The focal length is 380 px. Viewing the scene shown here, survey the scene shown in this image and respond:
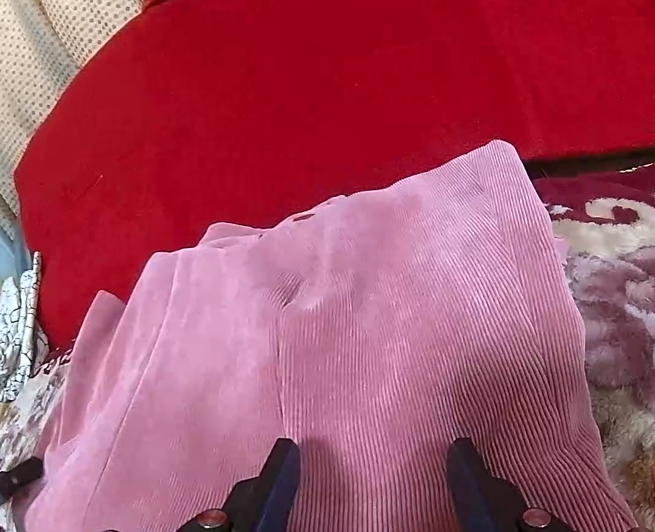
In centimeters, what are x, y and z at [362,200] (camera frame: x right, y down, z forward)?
(1.9, -3.8, 21.3)

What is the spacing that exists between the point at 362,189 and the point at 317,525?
31.4cm

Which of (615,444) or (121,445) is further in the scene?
(121,445)

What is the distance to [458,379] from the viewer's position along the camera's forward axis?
0.115 metres

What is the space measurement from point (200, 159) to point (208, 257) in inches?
11.21

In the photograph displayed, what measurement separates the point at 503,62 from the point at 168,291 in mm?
346

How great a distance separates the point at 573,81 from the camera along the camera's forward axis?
26.5 centimetres

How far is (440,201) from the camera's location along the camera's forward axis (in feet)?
0.607

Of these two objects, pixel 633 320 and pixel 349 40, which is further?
pixel 349 40

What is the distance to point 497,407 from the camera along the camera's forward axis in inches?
4.05

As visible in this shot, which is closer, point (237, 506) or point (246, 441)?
point (237, 506)

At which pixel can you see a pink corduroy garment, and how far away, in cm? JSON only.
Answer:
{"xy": [364, 345], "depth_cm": 14.4}

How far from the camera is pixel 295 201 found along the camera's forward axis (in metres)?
0.401

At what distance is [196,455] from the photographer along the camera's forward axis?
5.47 inches

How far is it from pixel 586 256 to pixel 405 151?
0.676 ft

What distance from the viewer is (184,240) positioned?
19.05 inches

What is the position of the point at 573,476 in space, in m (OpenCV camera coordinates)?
(0.069, 0.056, 0.075)

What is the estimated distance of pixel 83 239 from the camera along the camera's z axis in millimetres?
604
